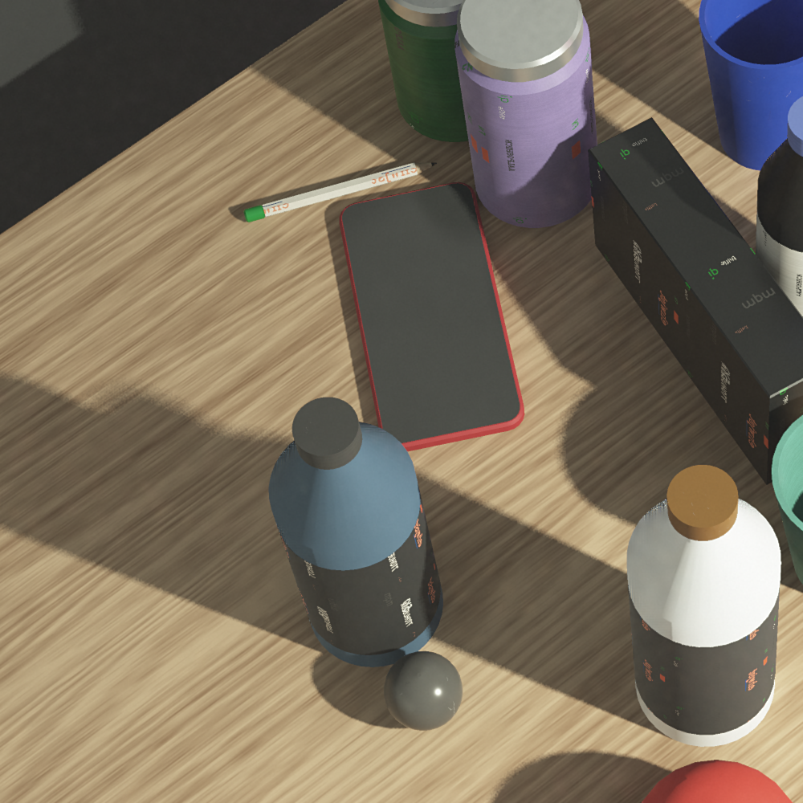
(1) The pencil at (335, 191) to the jar at (527, 107), how far (m)? Use a full sentence.
Solution: A string stretched from the pencil at (335, 191) to the jar at (527, 107) would measure 0.16 meters.
(2) Determine whether the surface at (748, 776) is positioned at a distance of less than 1.8 meters from the camera.
Solution: Yes
(3) What distance is the phone at (430, 316) from the camera at (m)? Use a full sentence.
Solution: The camera sees the phone at (430, 316) at a depth of 1.33 meters.
(4) How far does the bottle at (356, 536) lie from the point of view of this shot (m)? Use a full sentence.
Solution: Judging by eye, the bottle at (356, 536) is 1.12 meters from the camera.
